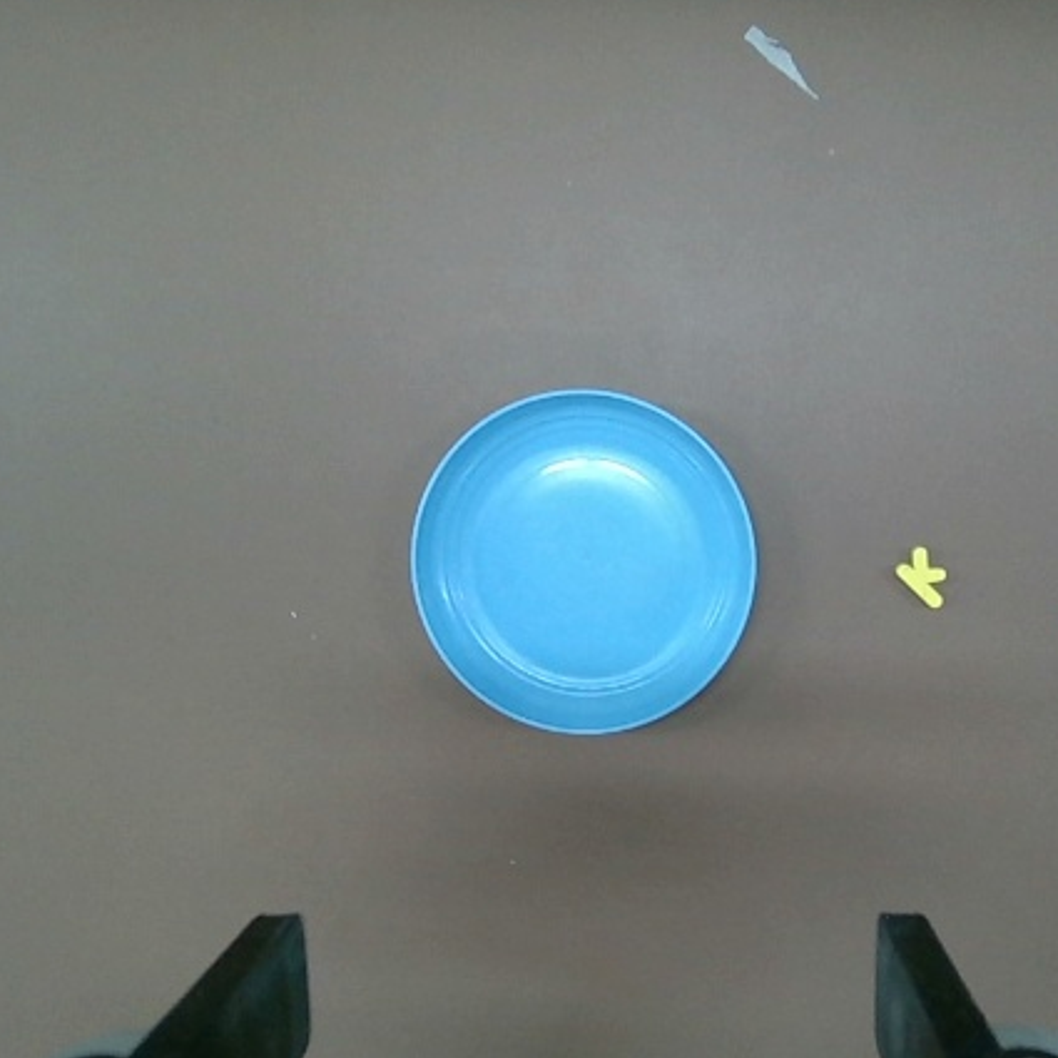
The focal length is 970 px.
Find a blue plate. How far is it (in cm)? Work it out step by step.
Pixel: (583, 524)
Opposite edges: (414, 562), (755, 562)
Apparent size = 755 - 414 = 341 px
Actual size ≈ 19.5 cm
Depth = focal length · actual size / apparent size = 970 · 19.5 / 341 = 55.5 cm
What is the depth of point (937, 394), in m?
0.554
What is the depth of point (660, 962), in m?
0.598
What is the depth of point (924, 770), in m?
0.578
